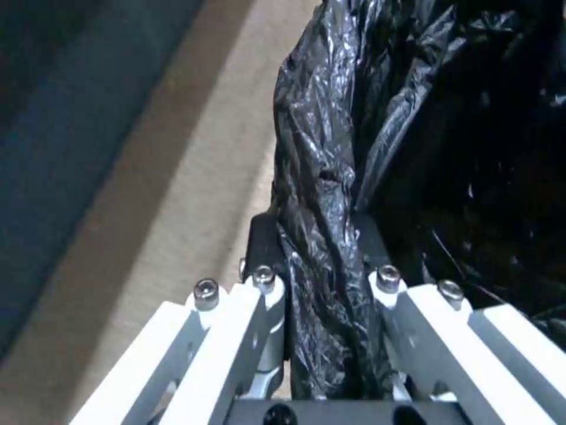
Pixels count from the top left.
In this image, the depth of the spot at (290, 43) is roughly 20.7 in.
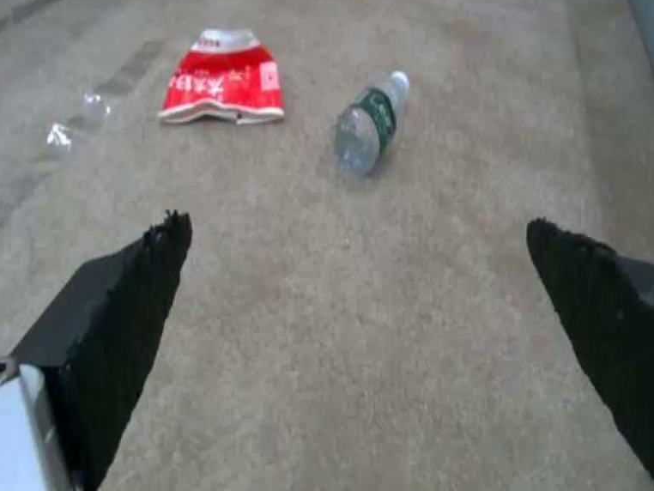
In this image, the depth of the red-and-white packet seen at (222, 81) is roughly 22.1 in.
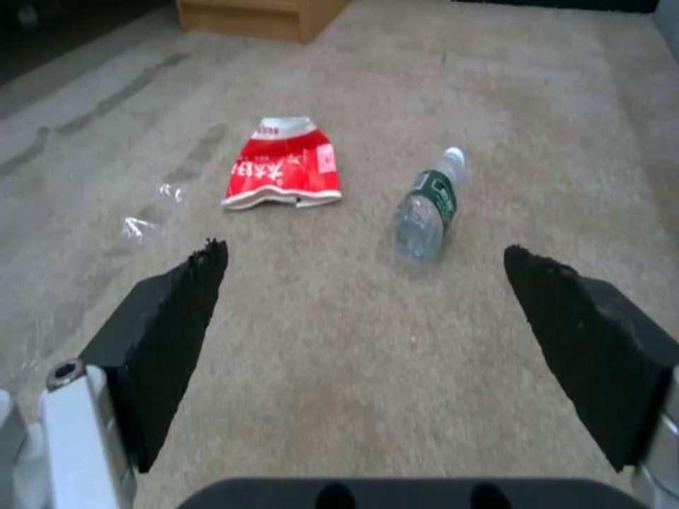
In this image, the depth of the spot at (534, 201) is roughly 18.4 in.
